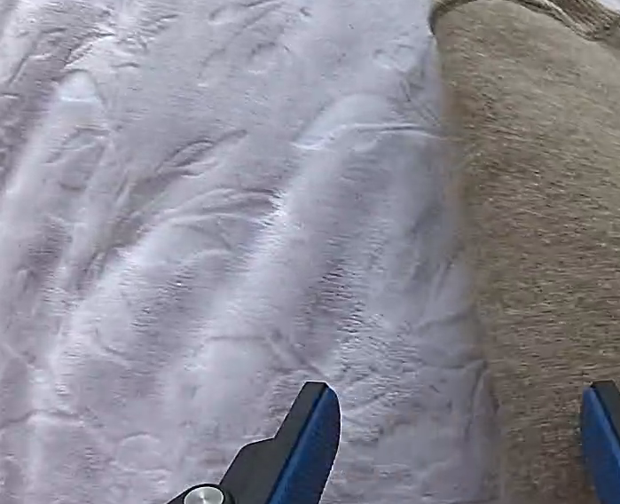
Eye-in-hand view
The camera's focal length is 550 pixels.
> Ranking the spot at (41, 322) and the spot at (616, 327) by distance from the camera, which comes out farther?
the spot at (41, 322)
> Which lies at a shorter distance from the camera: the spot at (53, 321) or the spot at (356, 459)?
the spot at (356, 459)
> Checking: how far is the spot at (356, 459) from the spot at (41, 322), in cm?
13.9 cm
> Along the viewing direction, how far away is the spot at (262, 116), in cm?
21.6 cm
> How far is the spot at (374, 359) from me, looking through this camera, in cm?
18.9 cm
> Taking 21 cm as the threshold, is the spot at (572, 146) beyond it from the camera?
no
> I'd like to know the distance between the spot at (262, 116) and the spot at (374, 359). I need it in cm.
10.4 cm
